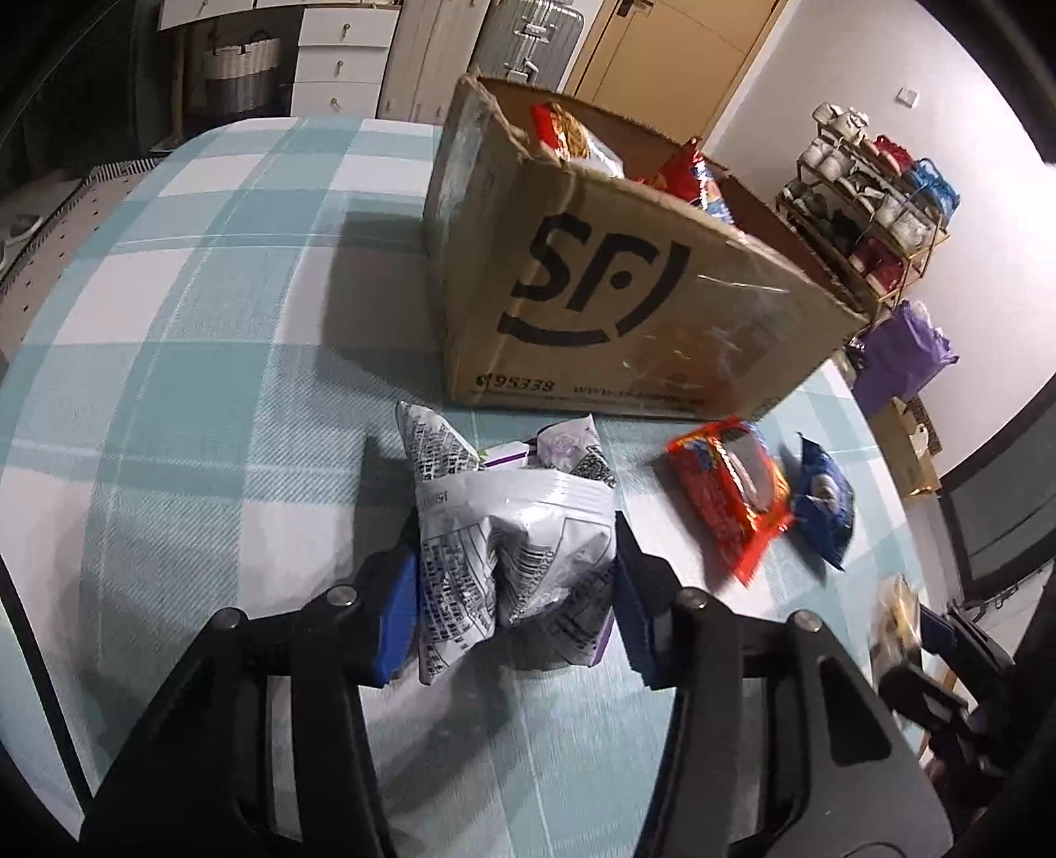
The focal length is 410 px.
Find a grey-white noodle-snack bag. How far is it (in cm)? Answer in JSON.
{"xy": [519, 546], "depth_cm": 9.1}
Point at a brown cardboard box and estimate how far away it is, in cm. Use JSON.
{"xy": [581, 287], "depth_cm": 11.8}
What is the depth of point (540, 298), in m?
0.12
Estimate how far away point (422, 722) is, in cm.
9.7
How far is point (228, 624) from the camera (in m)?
0.06
